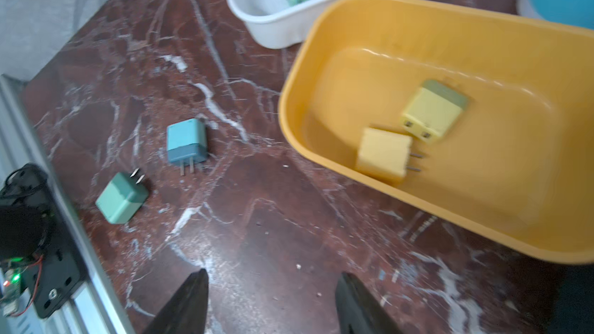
After a quarter turn counterclockwise, is the pale yellow plug located at (384, 154) below or above the loose green plug located at (121, 197)?
[a] below
[b] above
=> [b]
Moving the center of a region of interest from the pale yellow plug located at (384, 154) over to the loose green plug located at (121, 197), is the horizontal move to the left or right?
[a] right
[b] left
=> [b]
If the camera rolled a full turn around its lens axis, which side of the image would the loose teal plug located at (186, 146) be on, right or left?
[a] right
[b] left
=> [b]
